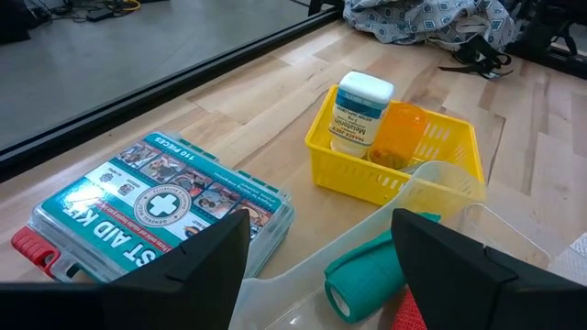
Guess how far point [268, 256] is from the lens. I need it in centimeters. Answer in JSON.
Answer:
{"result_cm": 20.8}
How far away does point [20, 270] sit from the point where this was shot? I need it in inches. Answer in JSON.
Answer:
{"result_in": 8.0}
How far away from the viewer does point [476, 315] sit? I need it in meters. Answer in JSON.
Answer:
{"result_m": 0.064}
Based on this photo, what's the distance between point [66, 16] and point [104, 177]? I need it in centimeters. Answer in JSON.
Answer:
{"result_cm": 286.1}
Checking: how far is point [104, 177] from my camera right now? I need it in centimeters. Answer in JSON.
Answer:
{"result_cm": 20.7}
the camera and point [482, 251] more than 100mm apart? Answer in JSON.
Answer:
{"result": false}
